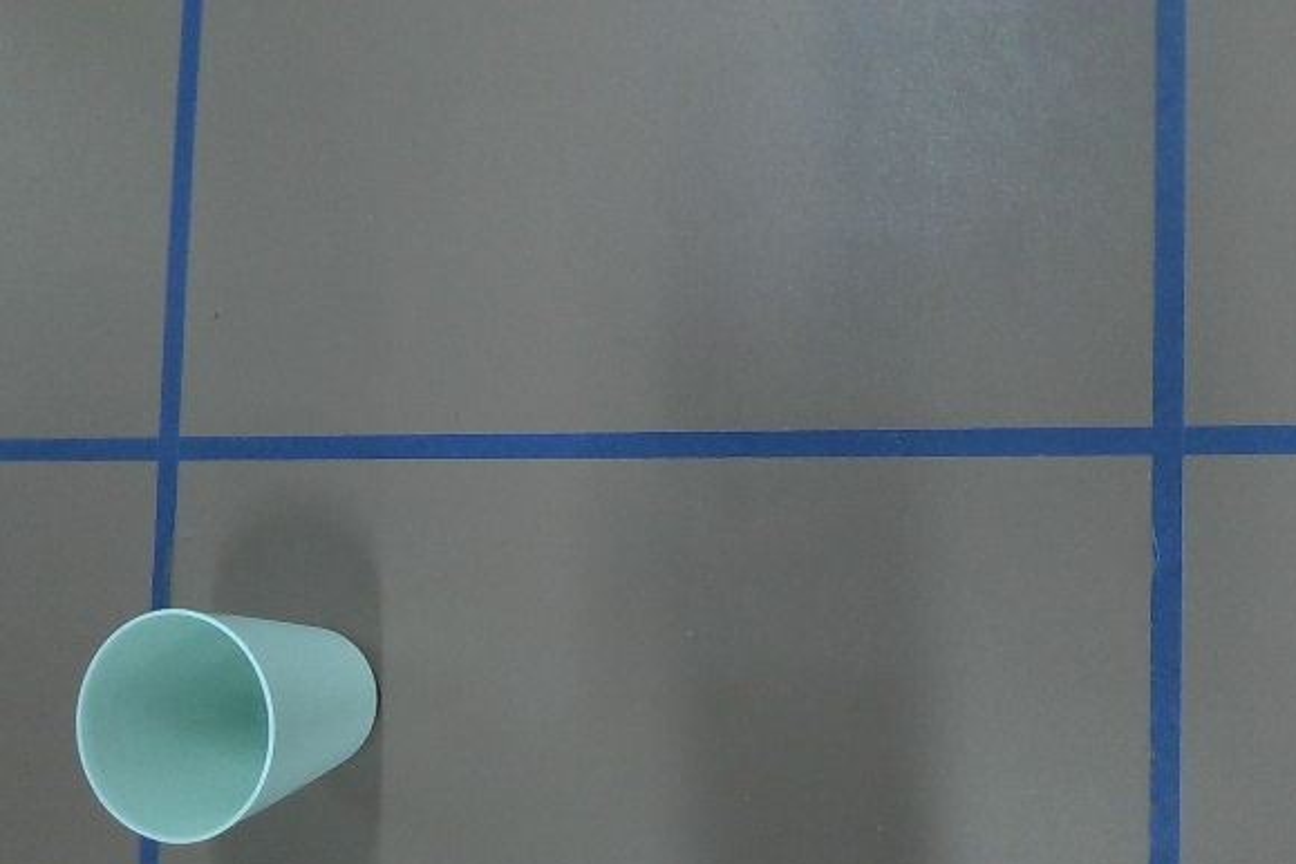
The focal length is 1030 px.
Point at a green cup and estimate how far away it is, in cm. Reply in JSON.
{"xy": [211, 715], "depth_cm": 40.8}
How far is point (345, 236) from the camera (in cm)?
43.3
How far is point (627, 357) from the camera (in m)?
0.41
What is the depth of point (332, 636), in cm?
41.1
